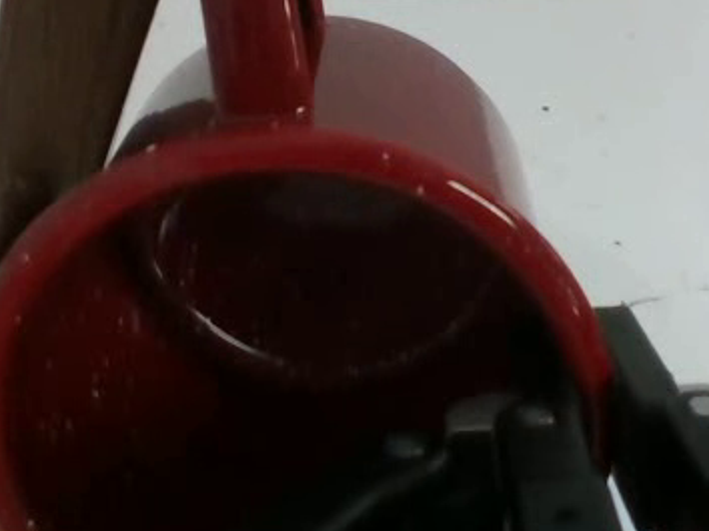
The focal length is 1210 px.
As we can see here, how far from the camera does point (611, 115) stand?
0.506 meters

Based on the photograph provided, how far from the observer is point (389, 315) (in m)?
0.246

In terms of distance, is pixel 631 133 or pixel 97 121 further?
pixel 631 133

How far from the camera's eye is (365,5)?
48.1 cm

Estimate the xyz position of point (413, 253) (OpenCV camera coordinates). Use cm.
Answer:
(1.2, -0.2, 24.2)

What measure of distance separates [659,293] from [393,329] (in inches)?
9.86

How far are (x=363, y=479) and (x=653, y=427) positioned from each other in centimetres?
4.0

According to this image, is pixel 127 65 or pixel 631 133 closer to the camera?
pixel 127 65

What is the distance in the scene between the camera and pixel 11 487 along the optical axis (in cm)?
18.2

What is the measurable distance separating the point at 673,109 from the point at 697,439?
0.402 m

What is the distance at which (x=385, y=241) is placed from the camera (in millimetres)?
241

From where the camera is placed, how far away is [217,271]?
9.54 inches

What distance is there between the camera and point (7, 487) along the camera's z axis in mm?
181

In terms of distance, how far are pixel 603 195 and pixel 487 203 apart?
13.21 inches

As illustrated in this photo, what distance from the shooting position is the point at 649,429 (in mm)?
157

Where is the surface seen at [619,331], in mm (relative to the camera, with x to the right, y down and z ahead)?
(40, 10, 182)

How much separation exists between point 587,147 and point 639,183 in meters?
0.026

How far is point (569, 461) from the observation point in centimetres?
13.6

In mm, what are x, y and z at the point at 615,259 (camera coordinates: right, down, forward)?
(102, -2, 470)

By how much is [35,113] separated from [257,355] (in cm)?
7.9
